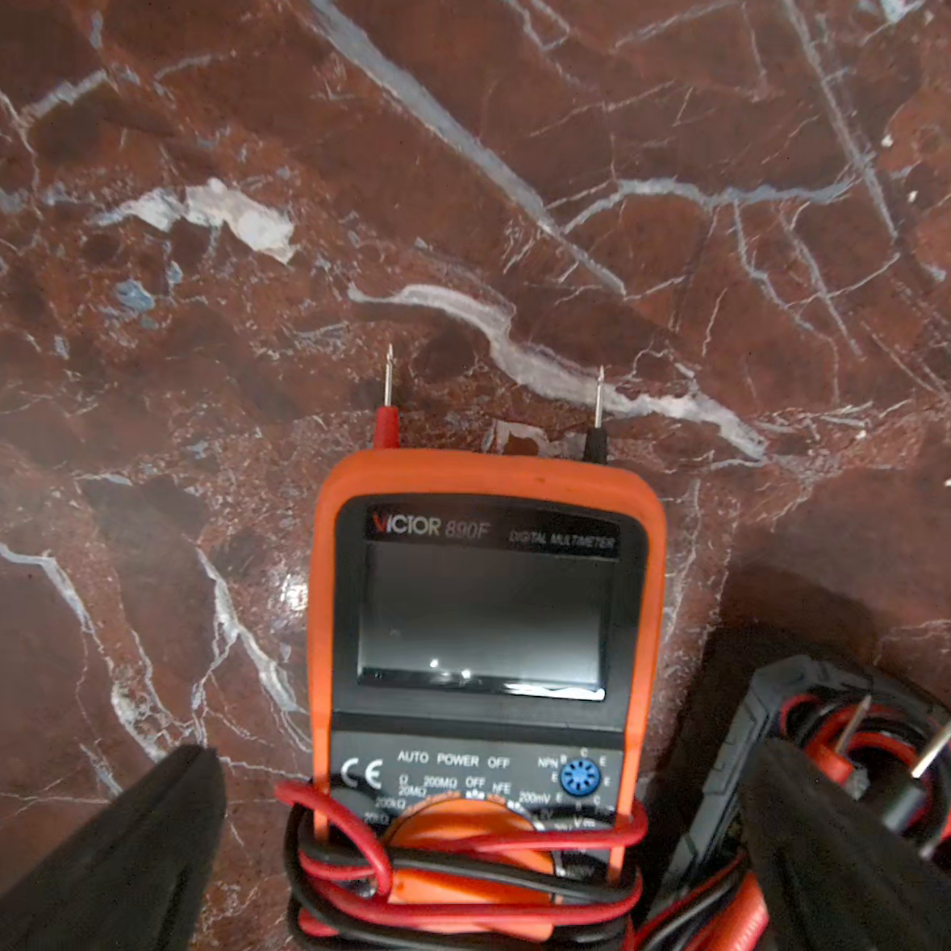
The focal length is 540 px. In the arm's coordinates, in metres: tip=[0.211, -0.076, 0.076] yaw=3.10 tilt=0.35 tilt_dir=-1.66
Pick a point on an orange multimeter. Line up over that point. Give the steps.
Orange multimeter: pixel (486, 565)
Going straight down, the gripper lands at: (478, 681)
Error right in the picture ≈ 0.002 m
Error up in the picture ≈ 0.025 m
Picture right, in the arm's axes = (cos(yaw), sin(yaw)) = (cos(3.10), sin(3.10)) = (-0.999, 0.042)
Picture up, in the arm's axes = (-sin(yaw), cos(yaw)) = (-0.042, -0.999)
Move = error right × picture right + error up × picture up = 0.002 × (-0.999, 0.042) + 0.025 × (-0.042, -0.999) = (-0.003, -0.025) m
Goal = tip + move = (0.211, -0.076) + (-0.003, -0.025) = (0.208, -0.101) m
Distance to move = √((-0.003)² + (-0.025)²) = 0.025 m
Lined up before the move (within 0.02 m)? 0.025 ≥ 0.02, so no
